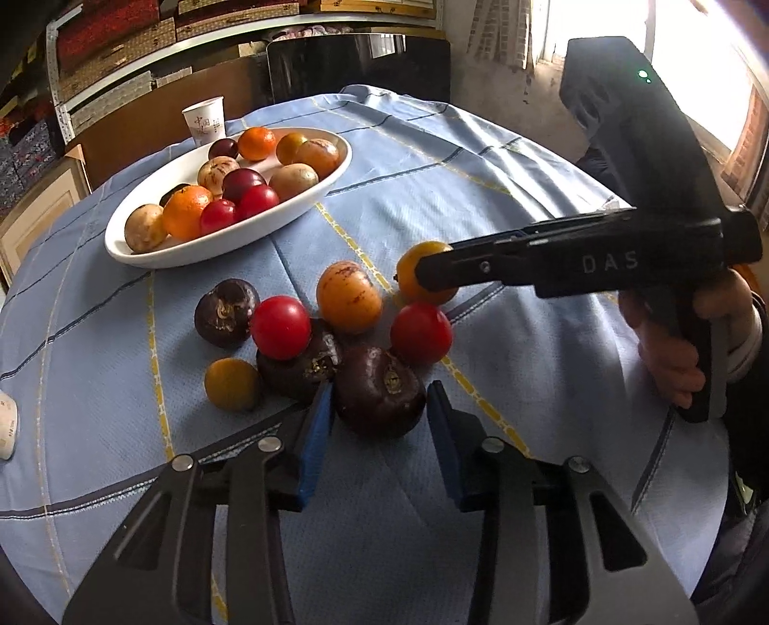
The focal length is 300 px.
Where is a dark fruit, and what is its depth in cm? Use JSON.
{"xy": [380, 397], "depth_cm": 11.0}
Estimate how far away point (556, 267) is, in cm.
8.2
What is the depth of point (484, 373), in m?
0.15
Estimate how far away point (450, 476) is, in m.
0.08
